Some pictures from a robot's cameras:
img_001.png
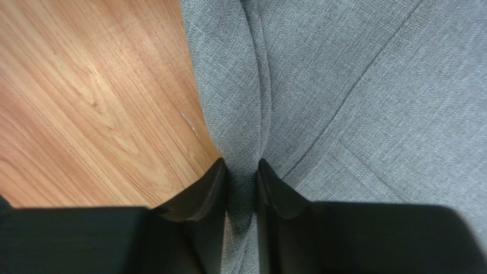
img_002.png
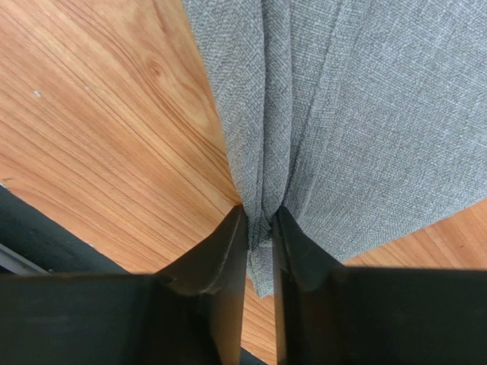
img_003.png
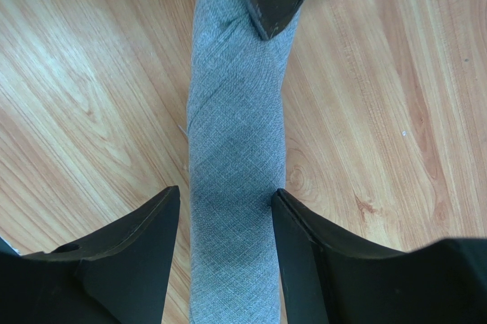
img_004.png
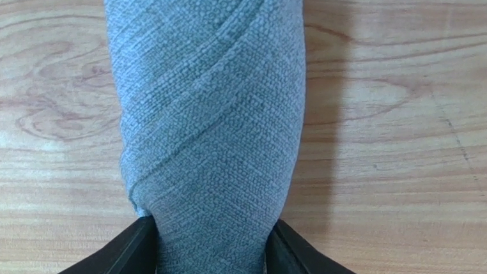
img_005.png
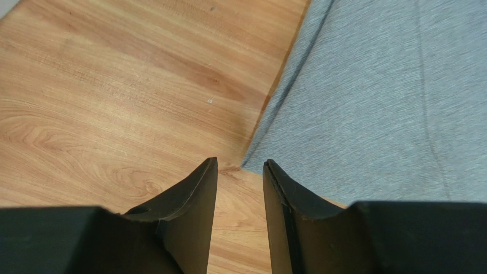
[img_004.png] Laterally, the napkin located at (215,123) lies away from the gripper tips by 2 mm to the right.
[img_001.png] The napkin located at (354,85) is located 82 mm from the end effector's fingertips.
